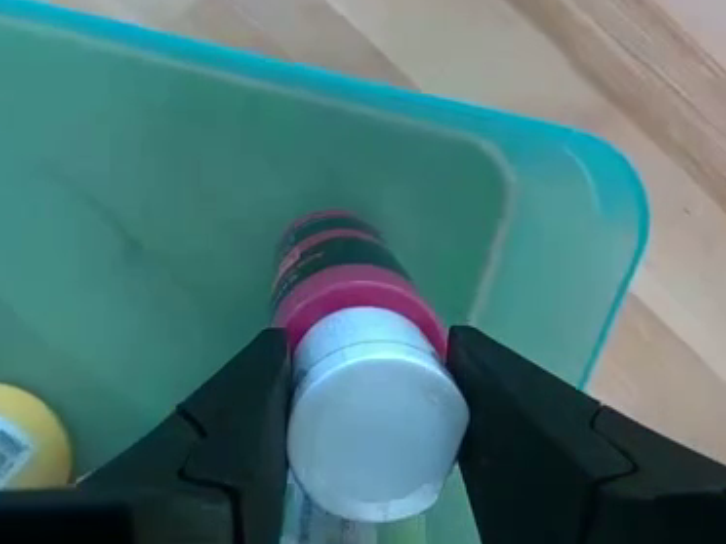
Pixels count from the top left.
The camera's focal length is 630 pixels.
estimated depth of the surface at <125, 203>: 18.6 centimetres
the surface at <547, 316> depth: 19.3 centimetres
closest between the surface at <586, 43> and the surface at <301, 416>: The surface at <301, 416>
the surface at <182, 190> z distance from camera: 18.5 centimetres
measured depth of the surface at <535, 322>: 19.4 centimetres
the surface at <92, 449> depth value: 21.0 centimetres
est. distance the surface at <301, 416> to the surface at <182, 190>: 11.5 centimetres
